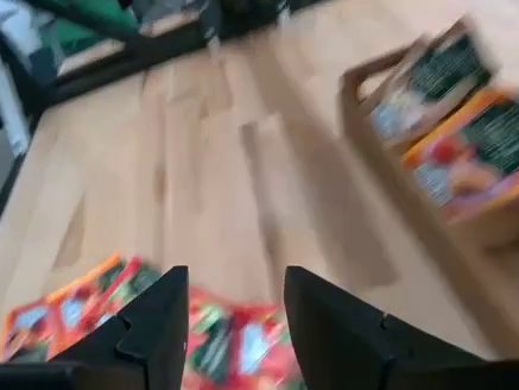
The up/down move of the end effector in its own frame that lines it up with the wooden tray at pixel (486, 284) is 4.6cm down.
Relative to the end effector, the wooden tray at pixel (486, 284) falls on the right.
The gripper's remaining advance to be level with the wooden tray at pixel (486, 284) is 7.4cm.
